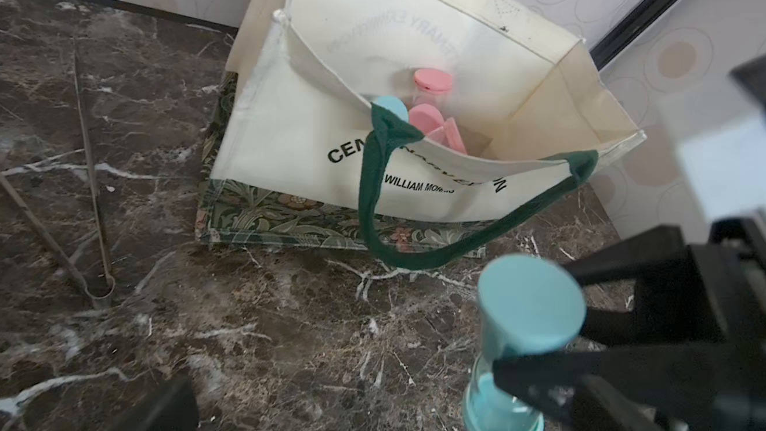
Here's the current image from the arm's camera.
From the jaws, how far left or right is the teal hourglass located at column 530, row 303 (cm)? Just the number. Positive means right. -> 6.2
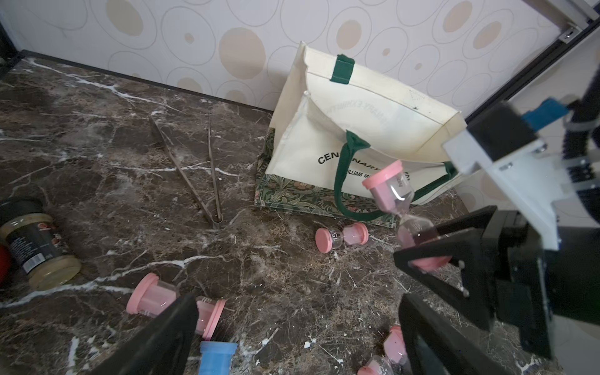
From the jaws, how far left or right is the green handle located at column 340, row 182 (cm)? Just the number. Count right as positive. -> 6.2
